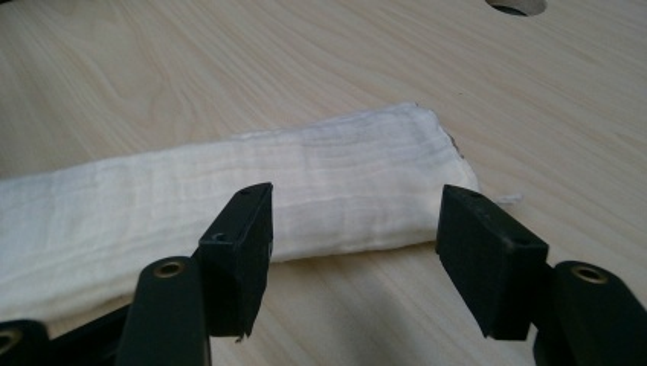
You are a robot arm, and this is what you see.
Input: Okay, point column 141, row 83 versus point column 176, row 217: which one's closer to the camera?
Output: point column 176, row 217
Input: Which is nearer to the camera, would you say: point column 70, row 250 or point column 646, row 113?
Output: point column 70, row 250
Input: I need to know which of point column 286, row 138 and point column 376, row 244 is farther from the camera.
Output: point column 286, row 138
Input: At what distance from the camera does point column 171, row 128 appear? Roughly is fine.
Output: 19 cm
